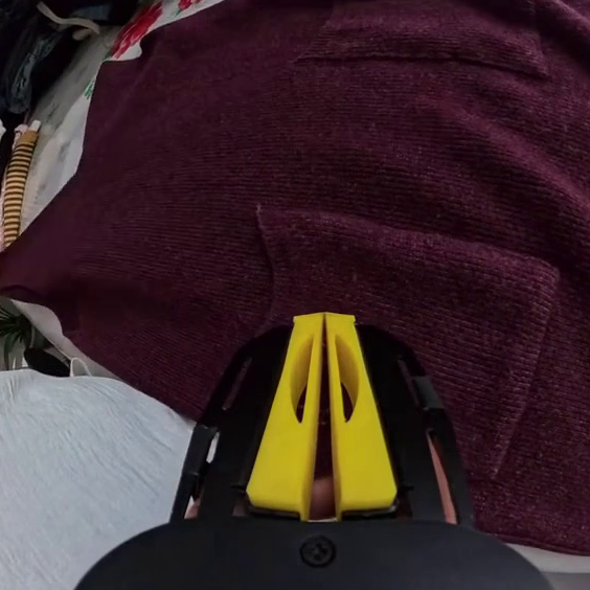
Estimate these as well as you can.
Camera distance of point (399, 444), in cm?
Around 6.5 centimeters.
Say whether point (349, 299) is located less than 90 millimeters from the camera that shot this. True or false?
false
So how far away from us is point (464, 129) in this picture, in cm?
Looks like 16.9 centimeters.
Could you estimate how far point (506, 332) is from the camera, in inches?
It's roughly 6.0 inches from the lens.
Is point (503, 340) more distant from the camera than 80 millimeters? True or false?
true
